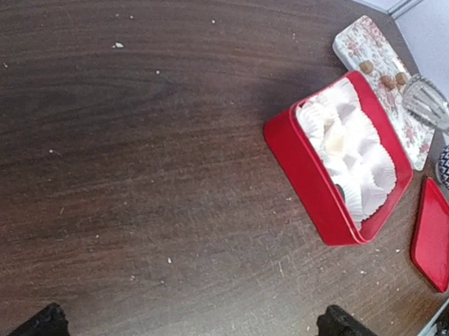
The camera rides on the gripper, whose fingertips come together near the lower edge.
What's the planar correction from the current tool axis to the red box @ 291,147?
right: 10.7cm, down: 2.3cm
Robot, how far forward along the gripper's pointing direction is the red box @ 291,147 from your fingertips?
23.8cm
